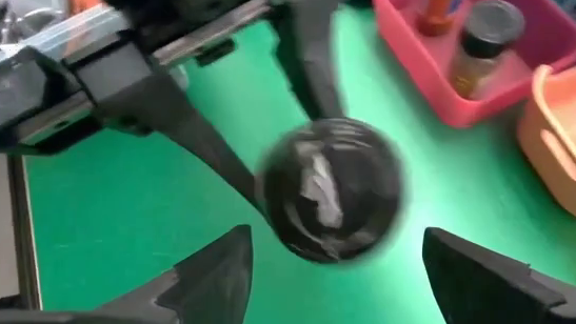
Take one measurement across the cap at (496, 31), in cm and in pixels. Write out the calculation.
Physical span ~ 4.0 cm
Opposite edges: (466, 18), (514, 40)
Span in the image = sqrt((514 - 466)**2 + (40 - 18)**2) = 53 px
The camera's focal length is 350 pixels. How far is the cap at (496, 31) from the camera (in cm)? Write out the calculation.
Depth = focal length * physical span / span in the image = 350 * 4.0 / 53 = 26.4 cm
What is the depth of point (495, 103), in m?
0.315
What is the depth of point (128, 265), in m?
0.370
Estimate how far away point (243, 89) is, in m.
0.417
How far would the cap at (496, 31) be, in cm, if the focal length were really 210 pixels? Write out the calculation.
Depth = focal length * physical span / span in the image = 210 * 4.0 / 53 = 15.8 cm
